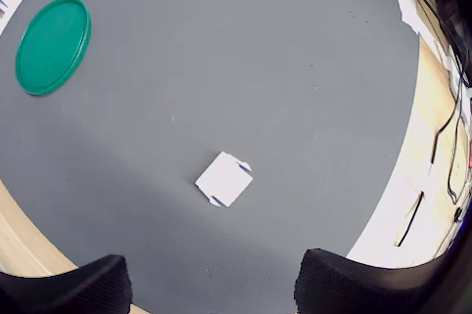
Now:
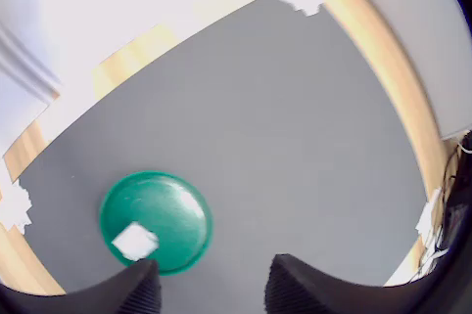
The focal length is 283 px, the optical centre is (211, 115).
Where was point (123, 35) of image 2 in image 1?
out of view
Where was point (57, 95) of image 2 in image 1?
[3, 13]
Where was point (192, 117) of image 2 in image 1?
out of view
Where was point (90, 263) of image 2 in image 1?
[10, 119]
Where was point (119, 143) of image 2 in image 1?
[32, 9]
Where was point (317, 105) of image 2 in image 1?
out of view
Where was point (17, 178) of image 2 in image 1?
out of view
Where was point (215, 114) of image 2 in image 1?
out of view
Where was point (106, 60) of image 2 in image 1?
out of view
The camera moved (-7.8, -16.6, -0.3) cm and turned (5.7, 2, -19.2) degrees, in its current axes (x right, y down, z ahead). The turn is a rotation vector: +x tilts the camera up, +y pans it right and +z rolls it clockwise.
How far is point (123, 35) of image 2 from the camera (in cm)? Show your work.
Match in image 1: out of view, so can't triangulate
Estimated depth ≈ 20.2 cm
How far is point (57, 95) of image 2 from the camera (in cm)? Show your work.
Match in image 1: (3, 13)
Lens distortion: too large to triangulate
Estimated depth ≈ 19.8 cm
